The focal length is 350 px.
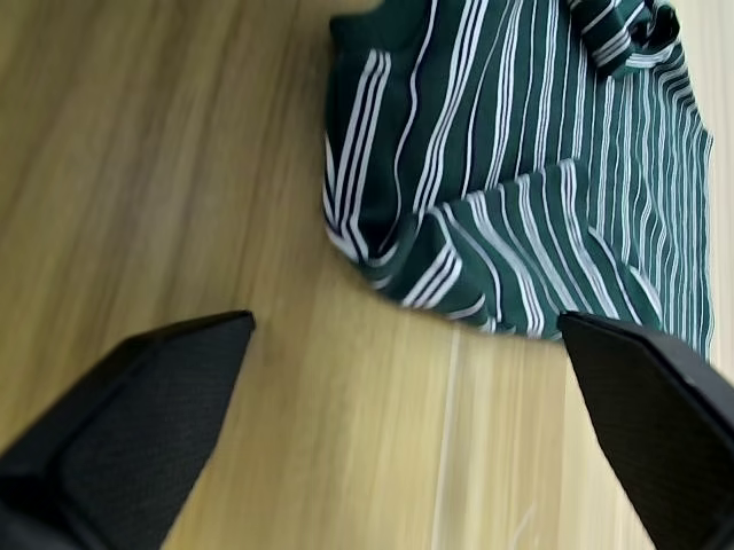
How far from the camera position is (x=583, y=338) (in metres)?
0.088

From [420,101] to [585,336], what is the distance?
10.1 centimetres

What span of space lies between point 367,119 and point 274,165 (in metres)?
0.037

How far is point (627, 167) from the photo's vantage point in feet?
0.804

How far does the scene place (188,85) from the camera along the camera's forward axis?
101 mm

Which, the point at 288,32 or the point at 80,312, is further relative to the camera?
the point at 288,32

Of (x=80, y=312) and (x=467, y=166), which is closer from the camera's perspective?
(x=80, y=312)

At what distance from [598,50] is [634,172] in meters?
0.088

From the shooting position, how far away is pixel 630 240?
23.9cm

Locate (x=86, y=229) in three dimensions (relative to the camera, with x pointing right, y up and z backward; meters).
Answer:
(-0.072, 0.016, -0.087)

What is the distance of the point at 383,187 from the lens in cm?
12.4

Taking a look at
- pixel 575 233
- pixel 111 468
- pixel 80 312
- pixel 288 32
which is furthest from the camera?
pixel 575 233

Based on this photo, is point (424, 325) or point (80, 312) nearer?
point (80, 312)

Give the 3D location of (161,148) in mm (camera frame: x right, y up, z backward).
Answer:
(-59, 41, -96)

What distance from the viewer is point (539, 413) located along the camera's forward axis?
189 millimetres

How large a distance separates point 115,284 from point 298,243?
0.169ft

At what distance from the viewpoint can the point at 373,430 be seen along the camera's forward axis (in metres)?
0.129

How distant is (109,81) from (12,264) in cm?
5.2

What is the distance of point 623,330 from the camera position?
0.238 ft

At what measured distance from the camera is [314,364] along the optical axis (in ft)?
0.386

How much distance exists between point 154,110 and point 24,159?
0.107ft

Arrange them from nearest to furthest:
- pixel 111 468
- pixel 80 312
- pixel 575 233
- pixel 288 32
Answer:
1. pixel 111 468
2. pixel 80 312
3. pixel 288 32
4. pixel 575 233

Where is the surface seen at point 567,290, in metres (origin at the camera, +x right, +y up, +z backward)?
(0.106, 0.002, -0.192)
